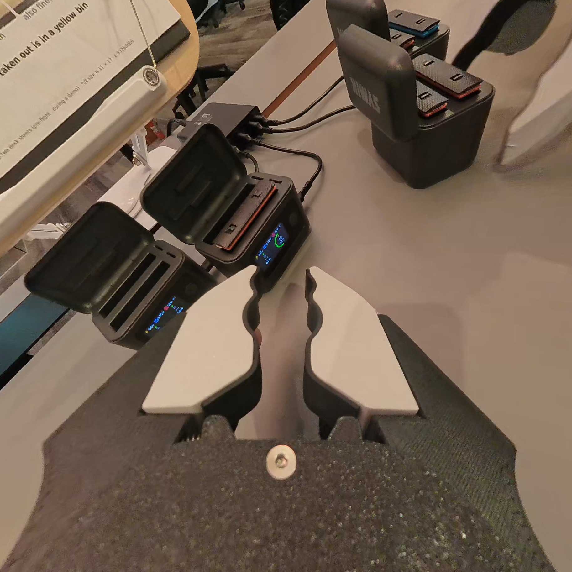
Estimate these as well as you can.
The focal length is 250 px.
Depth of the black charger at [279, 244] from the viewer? Approximately 183 mm
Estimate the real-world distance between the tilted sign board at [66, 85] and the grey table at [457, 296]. Approximately 310 mm
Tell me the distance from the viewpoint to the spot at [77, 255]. Approximately 175 mm
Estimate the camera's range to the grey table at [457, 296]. Approximately 147 mm
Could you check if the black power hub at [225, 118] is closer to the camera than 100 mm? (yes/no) No
